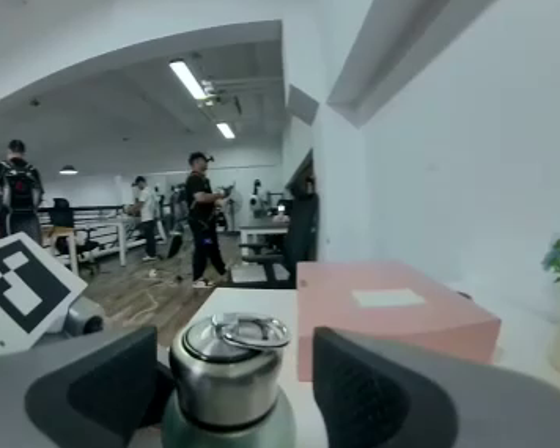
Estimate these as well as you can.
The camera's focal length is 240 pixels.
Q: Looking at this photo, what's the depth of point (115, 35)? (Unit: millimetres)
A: ~1181 mm
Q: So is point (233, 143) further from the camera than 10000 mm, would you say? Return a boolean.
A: false
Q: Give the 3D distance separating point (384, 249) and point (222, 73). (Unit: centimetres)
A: ~346.3 cm
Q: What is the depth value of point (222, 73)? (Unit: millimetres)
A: ~3139 mm
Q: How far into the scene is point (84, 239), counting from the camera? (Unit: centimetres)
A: ~300.2 cm
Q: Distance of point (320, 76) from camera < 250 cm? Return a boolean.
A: true
